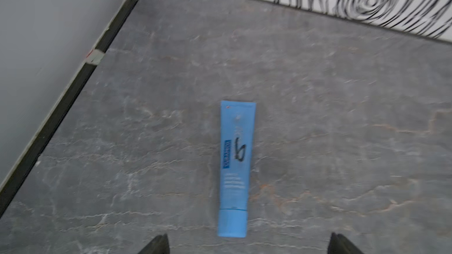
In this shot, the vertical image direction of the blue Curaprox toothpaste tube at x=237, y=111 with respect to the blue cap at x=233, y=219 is up.
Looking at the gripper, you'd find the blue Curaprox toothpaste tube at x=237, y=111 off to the left in this shot.
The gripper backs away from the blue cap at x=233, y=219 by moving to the right.
